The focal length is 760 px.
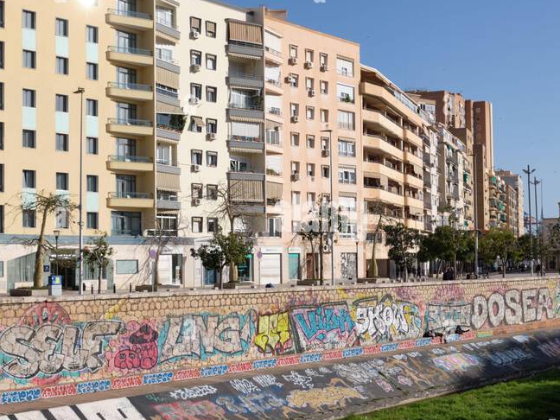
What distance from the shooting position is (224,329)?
40048 mm

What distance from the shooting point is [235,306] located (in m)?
40.8

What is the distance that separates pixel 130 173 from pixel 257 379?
38.2 meters

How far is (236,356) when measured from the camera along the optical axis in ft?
132

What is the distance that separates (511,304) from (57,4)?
4537cm

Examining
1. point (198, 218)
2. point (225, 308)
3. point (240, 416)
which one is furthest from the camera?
point (198, 218)

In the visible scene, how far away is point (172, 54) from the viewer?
247ft

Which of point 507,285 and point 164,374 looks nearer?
point 164,374

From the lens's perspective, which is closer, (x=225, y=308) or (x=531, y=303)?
(x=225, y=308)

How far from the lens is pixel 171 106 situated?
7367cm

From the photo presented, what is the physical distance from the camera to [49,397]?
3153cm

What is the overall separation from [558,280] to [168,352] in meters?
44.8

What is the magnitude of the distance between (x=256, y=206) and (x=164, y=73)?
53.4ft

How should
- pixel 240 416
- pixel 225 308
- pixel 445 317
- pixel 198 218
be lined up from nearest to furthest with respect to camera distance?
1. pixel 240 416
2. pixel 225 308
3. pixel 445 317
4. pixel 198 218

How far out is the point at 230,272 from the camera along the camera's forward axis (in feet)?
233

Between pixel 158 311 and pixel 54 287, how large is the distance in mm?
5206

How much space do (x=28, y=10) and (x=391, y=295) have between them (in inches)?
1503

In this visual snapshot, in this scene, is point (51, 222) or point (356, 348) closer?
point (356, 348)

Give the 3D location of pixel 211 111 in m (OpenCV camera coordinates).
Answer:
(-6.90, -9.94, 78.59)

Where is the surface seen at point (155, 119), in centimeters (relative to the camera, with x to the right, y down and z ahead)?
(-1139, -826, 7189)

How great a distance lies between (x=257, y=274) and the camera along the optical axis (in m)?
78.0

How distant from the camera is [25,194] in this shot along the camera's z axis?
63.1 metres

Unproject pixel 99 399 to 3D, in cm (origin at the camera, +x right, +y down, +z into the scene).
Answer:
(-743, 785, 3151)
